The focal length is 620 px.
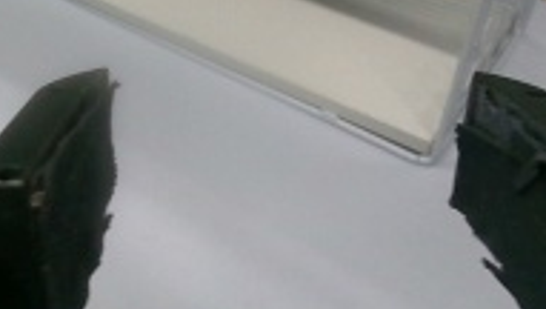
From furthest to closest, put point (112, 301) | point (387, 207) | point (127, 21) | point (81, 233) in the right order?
point (127, 21) → point (387, 207) → point (112, 301) → point (81, 233)

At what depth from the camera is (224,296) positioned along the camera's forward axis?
265 mm

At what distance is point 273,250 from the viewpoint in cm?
28.3

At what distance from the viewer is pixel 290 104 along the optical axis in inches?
13.77

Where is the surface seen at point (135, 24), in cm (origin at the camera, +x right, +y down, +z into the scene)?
(-8.8, -8.3, 38.7)

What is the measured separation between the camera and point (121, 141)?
324 mm

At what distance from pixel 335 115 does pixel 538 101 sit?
251 mm

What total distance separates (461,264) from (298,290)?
0.07 m

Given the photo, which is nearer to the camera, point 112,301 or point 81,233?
point 81,233

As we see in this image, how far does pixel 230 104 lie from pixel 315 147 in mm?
56

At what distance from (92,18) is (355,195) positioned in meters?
0.21

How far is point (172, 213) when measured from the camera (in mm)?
293

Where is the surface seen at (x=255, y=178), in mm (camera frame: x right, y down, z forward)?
(-9, 11, 312)

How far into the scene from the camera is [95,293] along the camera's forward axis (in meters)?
0.26

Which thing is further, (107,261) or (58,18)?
(58,18)

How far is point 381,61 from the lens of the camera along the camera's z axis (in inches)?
14.27

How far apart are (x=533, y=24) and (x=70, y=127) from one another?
40.7cm

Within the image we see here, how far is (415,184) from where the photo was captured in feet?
1.04

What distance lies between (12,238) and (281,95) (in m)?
0.29

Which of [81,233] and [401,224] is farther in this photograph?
[401,224]

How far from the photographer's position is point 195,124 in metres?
0.34

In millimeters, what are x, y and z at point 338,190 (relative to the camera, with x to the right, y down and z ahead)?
(31, 17, 310)

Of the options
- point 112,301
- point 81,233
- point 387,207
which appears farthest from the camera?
point 387,207
